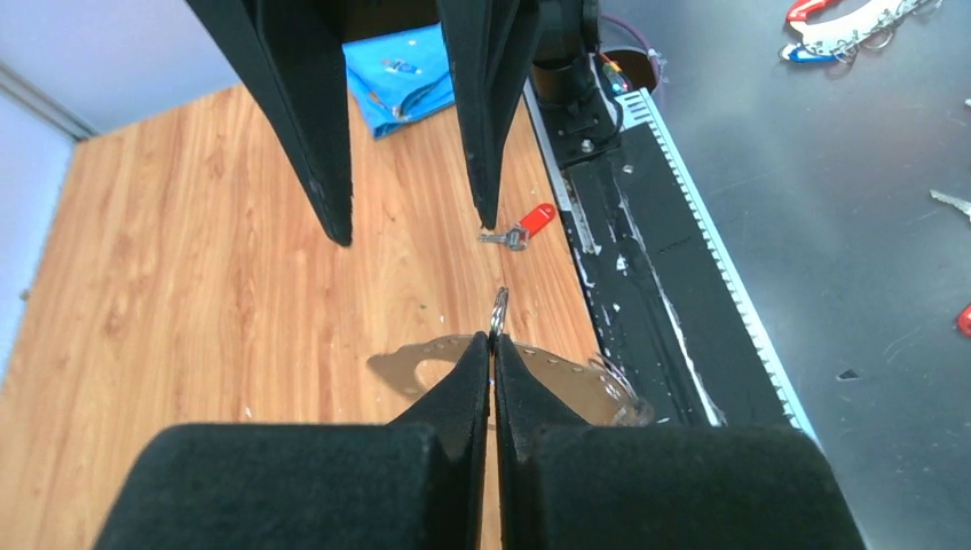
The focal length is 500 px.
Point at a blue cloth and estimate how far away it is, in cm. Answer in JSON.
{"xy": [399, 79], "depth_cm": 62.3}
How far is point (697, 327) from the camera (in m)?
0.416
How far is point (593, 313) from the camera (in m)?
0.450
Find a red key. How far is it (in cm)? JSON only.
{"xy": [541, 217], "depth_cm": 50.4}
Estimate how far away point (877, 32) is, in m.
0.498
